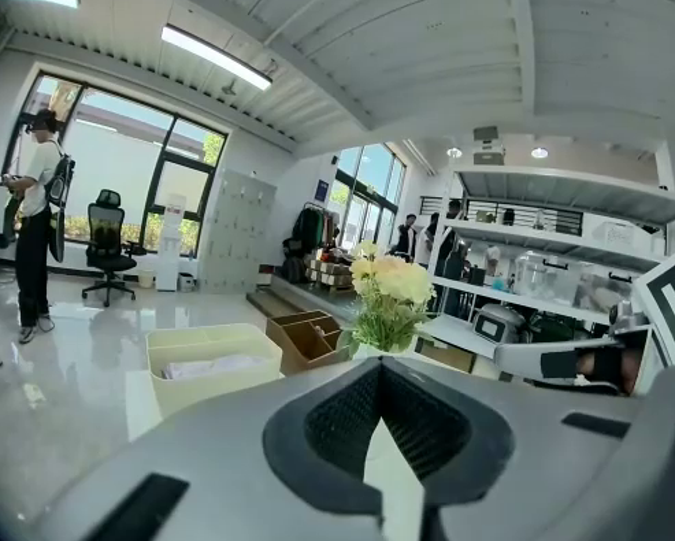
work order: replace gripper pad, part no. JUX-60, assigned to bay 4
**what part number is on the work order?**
JUX-60

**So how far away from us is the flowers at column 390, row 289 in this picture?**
27 cm or so.

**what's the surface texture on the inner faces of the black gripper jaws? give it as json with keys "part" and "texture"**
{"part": "inner faces of the gripper jaws", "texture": "dotted or mesh-like"}

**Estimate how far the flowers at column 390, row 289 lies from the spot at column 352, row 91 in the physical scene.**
Roughly 260 cm.

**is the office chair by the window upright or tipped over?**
upright

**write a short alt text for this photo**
a wide-angle view over a gripper of a bright workshop with pale flowers, storage boxes, shelves and a few people.

